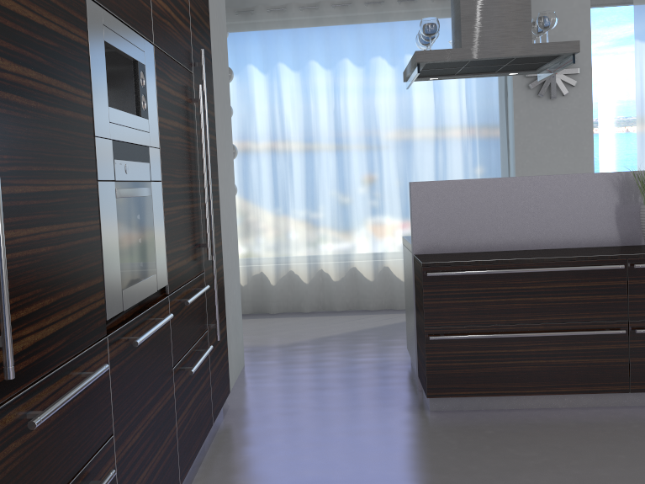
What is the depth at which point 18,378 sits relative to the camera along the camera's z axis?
5.19 feet

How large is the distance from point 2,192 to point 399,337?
5.02 m

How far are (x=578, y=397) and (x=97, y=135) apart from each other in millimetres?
3181

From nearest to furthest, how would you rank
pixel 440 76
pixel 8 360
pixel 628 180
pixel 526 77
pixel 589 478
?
pixel 8 360, pixel 589 478, pixel 628 180, pixel 440 76, pixel 526 77

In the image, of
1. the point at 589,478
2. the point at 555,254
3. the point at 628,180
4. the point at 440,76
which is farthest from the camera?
the point at 440,76

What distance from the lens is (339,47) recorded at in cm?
746

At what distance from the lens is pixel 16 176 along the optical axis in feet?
5.28

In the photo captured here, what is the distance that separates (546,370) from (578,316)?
35 centimetres

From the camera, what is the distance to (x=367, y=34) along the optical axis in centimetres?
743

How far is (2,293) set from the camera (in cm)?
143

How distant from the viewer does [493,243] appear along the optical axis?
4.62m

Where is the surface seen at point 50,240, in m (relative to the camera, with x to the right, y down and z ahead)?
(-0.66, 0.00, 1.79)

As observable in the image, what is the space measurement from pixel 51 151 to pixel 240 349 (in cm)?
367

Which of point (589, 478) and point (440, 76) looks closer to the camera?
point (589, 478)

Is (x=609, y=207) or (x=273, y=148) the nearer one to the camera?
(x=609, y=207)

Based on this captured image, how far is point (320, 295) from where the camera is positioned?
7680 millimetres

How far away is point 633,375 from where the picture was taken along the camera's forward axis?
4.19 meters

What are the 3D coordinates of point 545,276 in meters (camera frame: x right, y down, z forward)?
(1.21, 0.19, 4.15)

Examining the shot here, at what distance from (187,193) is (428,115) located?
14.7 feet

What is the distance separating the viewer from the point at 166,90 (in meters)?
3.11

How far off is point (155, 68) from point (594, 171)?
556 cm

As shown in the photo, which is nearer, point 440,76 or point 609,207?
point 609,207

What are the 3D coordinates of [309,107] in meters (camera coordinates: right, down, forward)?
(-0.14, -1.36, 7.50)
